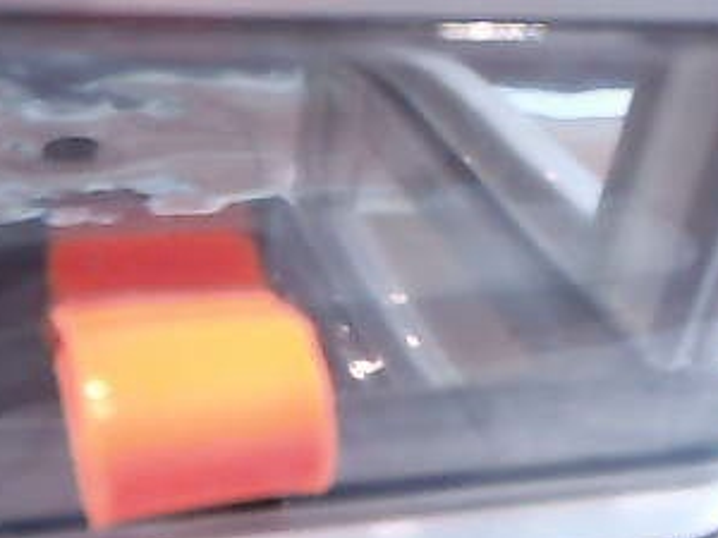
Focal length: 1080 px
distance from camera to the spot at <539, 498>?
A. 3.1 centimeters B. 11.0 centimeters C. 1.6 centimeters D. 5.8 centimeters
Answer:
B
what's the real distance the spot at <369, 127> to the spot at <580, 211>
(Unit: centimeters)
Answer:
2.3 centimeters
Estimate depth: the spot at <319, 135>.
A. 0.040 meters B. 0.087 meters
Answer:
B
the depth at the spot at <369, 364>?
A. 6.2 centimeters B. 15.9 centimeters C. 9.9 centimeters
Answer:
C
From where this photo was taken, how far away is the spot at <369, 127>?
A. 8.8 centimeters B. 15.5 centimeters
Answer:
A
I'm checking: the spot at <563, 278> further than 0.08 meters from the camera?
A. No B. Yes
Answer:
B
